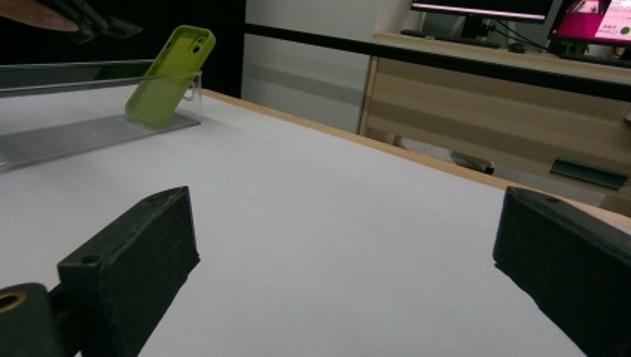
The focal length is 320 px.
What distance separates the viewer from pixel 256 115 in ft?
1.75

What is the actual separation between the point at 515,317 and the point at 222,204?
0.24 m

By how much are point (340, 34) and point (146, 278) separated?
1.56 metres

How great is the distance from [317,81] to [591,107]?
3.576 ft

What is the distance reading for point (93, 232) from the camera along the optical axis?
0.23 meters

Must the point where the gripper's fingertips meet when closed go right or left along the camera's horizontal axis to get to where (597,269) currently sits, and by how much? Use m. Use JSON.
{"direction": "right", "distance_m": 0.049}

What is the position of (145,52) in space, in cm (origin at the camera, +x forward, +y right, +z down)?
(137.4, -72.5, -53.7)

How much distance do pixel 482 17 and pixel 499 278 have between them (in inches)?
65.26

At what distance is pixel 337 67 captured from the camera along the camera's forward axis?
153.7 cm

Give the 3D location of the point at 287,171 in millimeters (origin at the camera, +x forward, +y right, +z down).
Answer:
(363, -30, -7)

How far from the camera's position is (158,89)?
0.39 meters

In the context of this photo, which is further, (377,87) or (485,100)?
(377,87)

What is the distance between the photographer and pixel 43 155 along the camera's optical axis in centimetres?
31.9

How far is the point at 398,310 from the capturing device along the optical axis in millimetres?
206

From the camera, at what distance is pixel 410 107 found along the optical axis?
4.746ft

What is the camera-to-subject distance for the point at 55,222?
0.789 ft

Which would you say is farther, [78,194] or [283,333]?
[78,194]

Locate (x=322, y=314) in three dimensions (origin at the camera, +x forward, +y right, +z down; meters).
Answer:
(0.196, 0.004, 0.083)

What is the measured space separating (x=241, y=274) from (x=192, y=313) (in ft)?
0.13

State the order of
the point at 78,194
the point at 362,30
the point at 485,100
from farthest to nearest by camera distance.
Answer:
the point at 362,30, the point at 485,100, the point at 78,194

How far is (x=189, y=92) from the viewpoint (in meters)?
0.45

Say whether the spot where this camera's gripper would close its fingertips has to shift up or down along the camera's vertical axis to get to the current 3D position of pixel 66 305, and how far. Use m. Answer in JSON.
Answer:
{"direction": "down", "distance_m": 0.017}

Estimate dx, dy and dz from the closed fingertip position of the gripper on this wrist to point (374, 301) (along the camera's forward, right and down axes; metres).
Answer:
(0.098, 0.030, 0.073)

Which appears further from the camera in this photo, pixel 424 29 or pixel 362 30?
pixel 424 29

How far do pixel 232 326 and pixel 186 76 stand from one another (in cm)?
33.9

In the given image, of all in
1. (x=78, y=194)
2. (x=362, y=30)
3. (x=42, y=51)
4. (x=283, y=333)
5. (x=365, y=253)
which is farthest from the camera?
(x=362, y=30)

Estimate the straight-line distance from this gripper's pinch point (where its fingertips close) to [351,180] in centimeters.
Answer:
25.1
